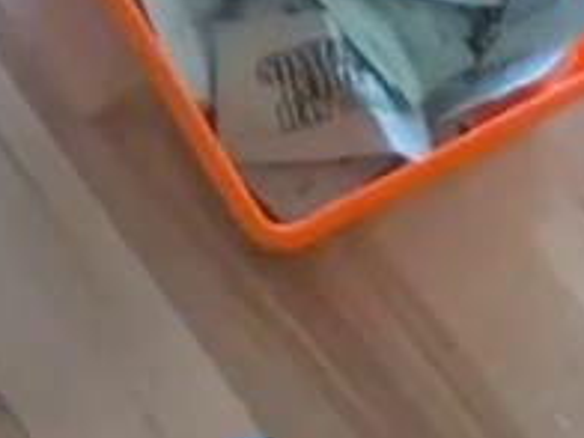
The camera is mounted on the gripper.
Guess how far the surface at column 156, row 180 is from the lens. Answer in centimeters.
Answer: 25.7 centimeters.
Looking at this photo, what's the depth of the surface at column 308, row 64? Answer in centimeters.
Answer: 23.2 centimeters.
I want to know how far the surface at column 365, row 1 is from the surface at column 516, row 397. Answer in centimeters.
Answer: 10.5 centimeters.
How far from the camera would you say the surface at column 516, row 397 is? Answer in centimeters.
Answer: 24.2 centimeters.
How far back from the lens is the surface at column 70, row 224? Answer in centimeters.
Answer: 25.2 centimeters.
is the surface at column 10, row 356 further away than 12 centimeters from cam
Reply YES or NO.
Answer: YES.
